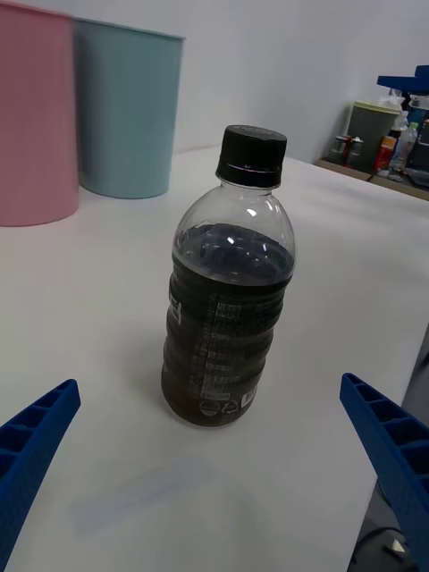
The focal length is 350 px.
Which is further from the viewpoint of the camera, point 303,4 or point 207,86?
point 303,4

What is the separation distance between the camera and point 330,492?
0.695 feet

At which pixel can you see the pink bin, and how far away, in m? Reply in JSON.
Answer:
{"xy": [30, 117], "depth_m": 0.376}

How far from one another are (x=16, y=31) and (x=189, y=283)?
13.05 inches

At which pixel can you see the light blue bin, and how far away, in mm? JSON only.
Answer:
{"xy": [125, 112], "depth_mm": 482}

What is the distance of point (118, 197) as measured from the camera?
1.817 ft

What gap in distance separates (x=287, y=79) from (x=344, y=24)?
1.154ft

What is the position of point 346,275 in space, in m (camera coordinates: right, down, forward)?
(0.169, -0.016, 0.446)

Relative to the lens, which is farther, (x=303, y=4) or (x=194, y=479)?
(x=303, y=4)

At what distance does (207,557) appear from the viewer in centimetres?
17.5

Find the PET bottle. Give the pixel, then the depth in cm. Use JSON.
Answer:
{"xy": [228, 295], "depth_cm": 17.5}

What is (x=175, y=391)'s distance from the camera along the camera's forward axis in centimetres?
22.9

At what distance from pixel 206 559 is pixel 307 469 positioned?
8.1 centimetres

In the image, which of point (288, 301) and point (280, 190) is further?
point (280, 190)

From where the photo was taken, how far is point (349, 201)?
71.6cm

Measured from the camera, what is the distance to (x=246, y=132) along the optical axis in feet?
0.520

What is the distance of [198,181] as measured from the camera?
68.1 cm

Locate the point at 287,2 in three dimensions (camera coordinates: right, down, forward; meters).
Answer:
(0.188, -0.725, 0.882)

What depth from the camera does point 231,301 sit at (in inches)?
6.96

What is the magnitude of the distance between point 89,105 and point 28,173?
148mm
